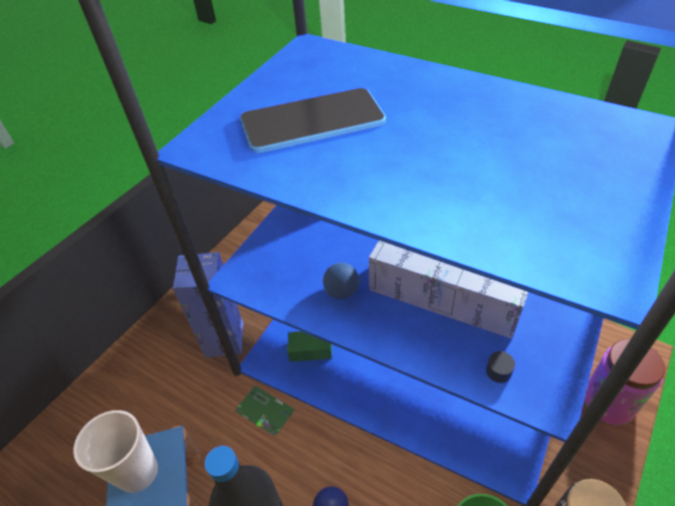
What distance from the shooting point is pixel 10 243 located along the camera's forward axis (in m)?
2.264

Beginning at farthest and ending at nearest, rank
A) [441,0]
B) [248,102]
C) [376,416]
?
1. [376,416]
2. [248,102]
3. [441,0]

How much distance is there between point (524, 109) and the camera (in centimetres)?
62.6

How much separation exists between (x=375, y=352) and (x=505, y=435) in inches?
12.18

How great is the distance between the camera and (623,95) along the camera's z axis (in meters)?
2.407

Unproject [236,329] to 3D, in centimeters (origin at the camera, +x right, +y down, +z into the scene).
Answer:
(-17.6, 13.5, 95.1)

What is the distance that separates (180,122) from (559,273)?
261.5 centimetres

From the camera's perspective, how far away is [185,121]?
2784mm

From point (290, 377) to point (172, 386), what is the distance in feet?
0.671

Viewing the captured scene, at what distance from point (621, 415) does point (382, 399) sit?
1.234 feet

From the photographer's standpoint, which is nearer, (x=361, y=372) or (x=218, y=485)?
(x=218, y=485)

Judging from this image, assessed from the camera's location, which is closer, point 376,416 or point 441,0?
point 441,0

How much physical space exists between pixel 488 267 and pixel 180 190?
0.693 meters

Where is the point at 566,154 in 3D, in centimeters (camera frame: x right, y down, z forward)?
(24.9, -10.8, 56.7)

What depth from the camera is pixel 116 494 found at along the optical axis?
0.742 meters

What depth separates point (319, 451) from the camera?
0.845 m

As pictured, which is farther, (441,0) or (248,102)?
(248,102)

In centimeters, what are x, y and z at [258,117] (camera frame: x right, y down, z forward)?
(-9.1, -15.7, 62.7)

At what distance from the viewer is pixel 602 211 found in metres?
0.506

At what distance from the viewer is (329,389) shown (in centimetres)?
90.7

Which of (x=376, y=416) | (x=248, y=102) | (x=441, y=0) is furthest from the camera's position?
(x=376, y=416)

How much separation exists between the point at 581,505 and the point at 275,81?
66.5 centimetres

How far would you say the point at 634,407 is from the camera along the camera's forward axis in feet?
2.567
